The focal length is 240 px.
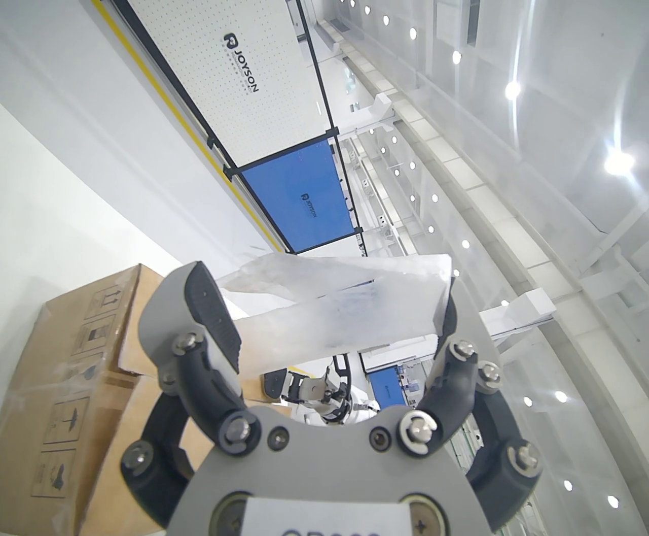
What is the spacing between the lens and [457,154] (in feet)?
27.079

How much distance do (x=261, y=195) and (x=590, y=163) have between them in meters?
6.938

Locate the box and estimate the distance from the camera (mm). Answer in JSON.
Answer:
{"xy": [66, 365], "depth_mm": 205}

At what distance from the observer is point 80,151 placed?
97.1 cm

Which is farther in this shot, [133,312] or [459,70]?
[459,70]

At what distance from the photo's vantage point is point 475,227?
7.887 m

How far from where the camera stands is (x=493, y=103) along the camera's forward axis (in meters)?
6.622

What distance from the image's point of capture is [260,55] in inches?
66.71

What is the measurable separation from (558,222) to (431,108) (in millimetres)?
5879

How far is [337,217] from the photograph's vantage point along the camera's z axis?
3116mm

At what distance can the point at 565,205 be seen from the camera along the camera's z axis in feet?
18.670

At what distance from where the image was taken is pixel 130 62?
1.404 m

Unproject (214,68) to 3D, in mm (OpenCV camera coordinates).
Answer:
(-860, -1467, 1697)

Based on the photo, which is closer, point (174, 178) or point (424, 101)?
point (174, 178)

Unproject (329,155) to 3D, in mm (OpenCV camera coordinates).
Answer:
(-11, -1141, 2438)

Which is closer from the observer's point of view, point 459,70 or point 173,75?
point 173,75

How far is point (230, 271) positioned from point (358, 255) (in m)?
2.322

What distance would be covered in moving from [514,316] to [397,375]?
3.642 meters
